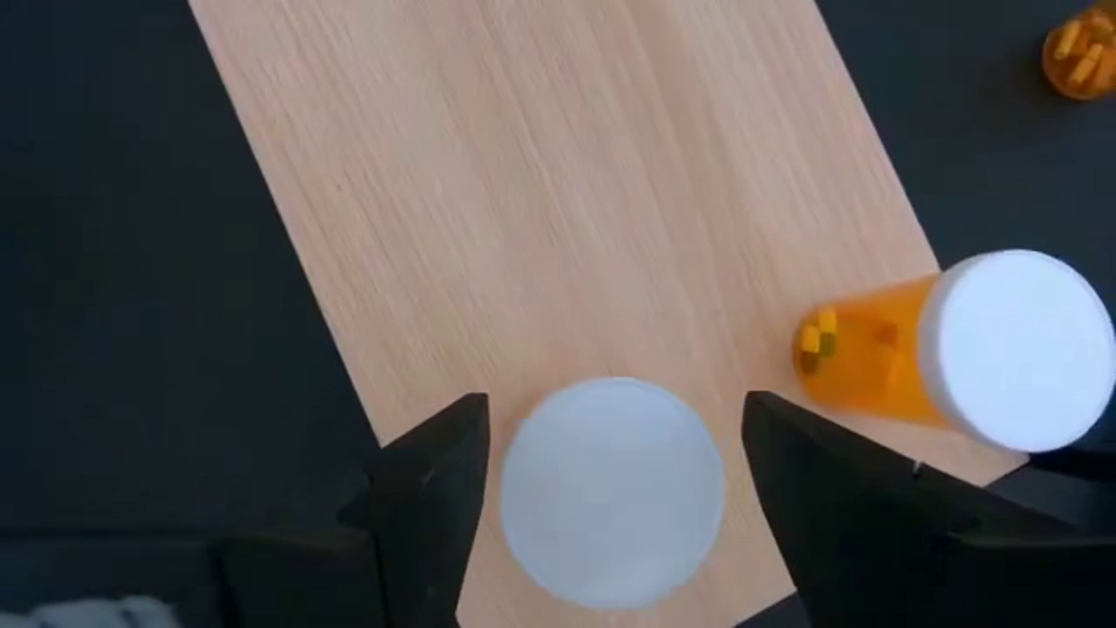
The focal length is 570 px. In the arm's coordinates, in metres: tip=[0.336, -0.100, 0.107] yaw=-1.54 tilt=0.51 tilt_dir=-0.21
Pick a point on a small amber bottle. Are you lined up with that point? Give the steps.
Small amber bottle: at (1078, 49)
Going straight down, the gripper lands at: (617, 412)
Offset right in the image ≈ 0.234 m
Offset up in the image ≈ 0.158 m
Image right, in the arm's axes = (cos(yaw), sin(yaw)) = (cos(-1.54), sin(-1.54)) = (0.031, -1.000)
Image up, in the arm's axes = (-sin(yaw), cos(yaw)) = (1.000, 0.031)
Move = offset right × image right + offset up × image up = 0.234 × (0.031, -1.000) + 0.158 × (1.000, 0.031) = (0.165, -0.229) m
Target = tip + move = (0.336, -0.100) + (0.165, -0.229) = (0.501, -0.329) m
Distance to move = √(0.165² + (-0.229)²) = 0.282 m
Lined up (within 0.02 m)? 0.282 ≥ 0.02, so no
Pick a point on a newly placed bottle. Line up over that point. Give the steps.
Newly placed bottle: at (970, 349)
Going straight down, the gripper lands at: (617, 412)
Offset right in the image ≈ 0.079 m
Offset up in the image ≈ 0.014 m
Image right, in the arm's axes = (cos(yaw), sin(yaw)) = (cos(-1.54), sin(-1.54)) = (0.031, -1.000)
Image up, in the arm's axes = (-sin(yaw), cos(yaw)) = (1.000, 0.031)
Move = offset right × image right + offset up × image up = 0.079 × (0.031, -1.000) + 0.014 × (1.000, 0.031) = (0.016, -0.079) m
Target = tip + move = (0.336, -0.100) + (0.016, -0.079) = (0.352, -0.179) m
Distance to move = √(0.016² + (-0.079)²) = 0.081 m
Lined up before moving (within 0.02 m)? 0.081 ≥ 0.02, so no
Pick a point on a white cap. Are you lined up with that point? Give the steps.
White cap: at (1017, 341)
Going straight down, the gripper lands at: (617, 412)
Offset right in the image ≈ 0.092 m
Offset up in the image ≈ 0.015 m
Image right, in the arm's axes = (cos(yaw), sin(yaw)) = (cos(-1.54), sin(-1.54)) = (0.031, -1.000)
Image up, in the arm's axes = (-sin(yaw), cos(yaw)) = (1.000, 0.031)
Move = offset right × image right + offset up × image up = 0.092 × (0.031, -1.000) + 0.015 × (1.000, 0.031) = (0.018, -0.092) m
Target = tip + move = (0.336, -0.100) + (0.018, -0.092) = (0.354, -0.192) m
Distance to move = √(0.018² + (-0.092)²) = 0.094 m
Lined up (within 0.02 m)? 0.094 ≥ 0.02, so no
